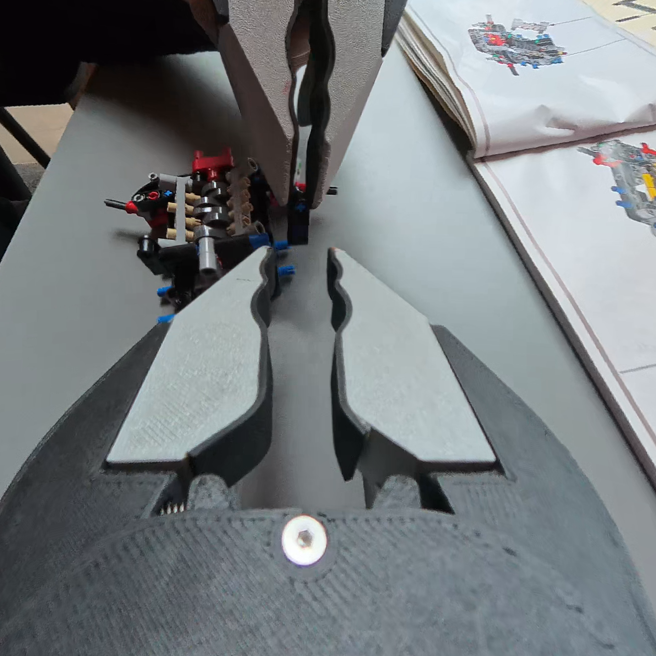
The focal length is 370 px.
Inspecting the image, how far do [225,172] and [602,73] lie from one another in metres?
0.24

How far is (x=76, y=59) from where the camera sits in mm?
268

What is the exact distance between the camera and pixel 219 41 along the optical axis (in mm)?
119

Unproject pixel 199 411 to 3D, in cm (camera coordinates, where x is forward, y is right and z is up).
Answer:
(7.3, -2.6, -1.6)

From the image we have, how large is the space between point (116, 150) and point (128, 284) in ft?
0.37

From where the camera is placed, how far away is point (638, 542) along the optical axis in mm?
149

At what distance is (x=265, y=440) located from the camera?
7.7cm

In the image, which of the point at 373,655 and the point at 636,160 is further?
the point at 636,160

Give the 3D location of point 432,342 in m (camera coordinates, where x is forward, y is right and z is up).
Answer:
(0.093, 0.025, -0.003)

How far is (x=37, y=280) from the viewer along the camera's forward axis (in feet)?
0.64

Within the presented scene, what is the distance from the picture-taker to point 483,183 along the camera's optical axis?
20.7 cm

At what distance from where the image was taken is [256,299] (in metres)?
0.10

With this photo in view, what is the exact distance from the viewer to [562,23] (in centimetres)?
25.6

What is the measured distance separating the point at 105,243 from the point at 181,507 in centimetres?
19.3

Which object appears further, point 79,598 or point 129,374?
point 129,374

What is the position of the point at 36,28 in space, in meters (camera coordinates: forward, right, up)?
(0.235, -0.218, 0.224)

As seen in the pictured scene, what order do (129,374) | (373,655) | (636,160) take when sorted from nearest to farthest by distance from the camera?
1. (373,655)
2. (129,374)
3. (636,160)

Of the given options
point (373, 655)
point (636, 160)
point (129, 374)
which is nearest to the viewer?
point (373, 655)

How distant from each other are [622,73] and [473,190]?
0.12 metres

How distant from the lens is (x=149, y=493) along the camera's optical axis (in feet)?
0.20

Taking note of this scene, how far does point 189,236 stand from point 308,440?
0.11 m
